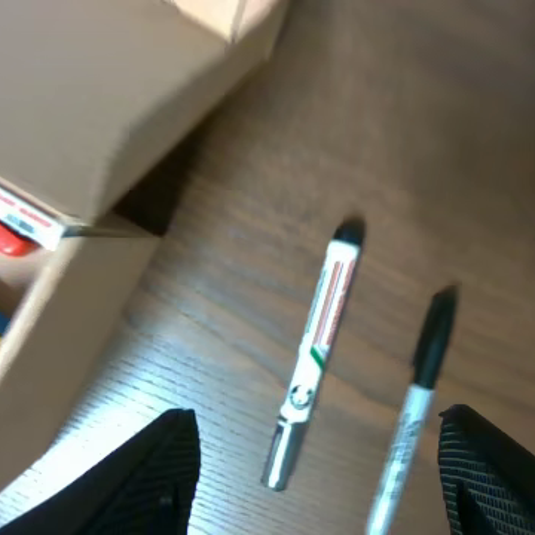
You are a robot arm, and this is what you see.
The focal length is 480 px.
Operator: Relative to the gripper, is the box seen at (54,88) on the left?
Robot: yes
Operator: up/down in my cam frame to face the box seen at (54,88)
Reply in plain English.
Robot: Shift up, then it points at the box seen at (54,88).
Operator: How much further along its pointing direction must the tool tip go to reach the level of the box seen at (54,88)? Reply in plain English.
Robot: 4.6 in.
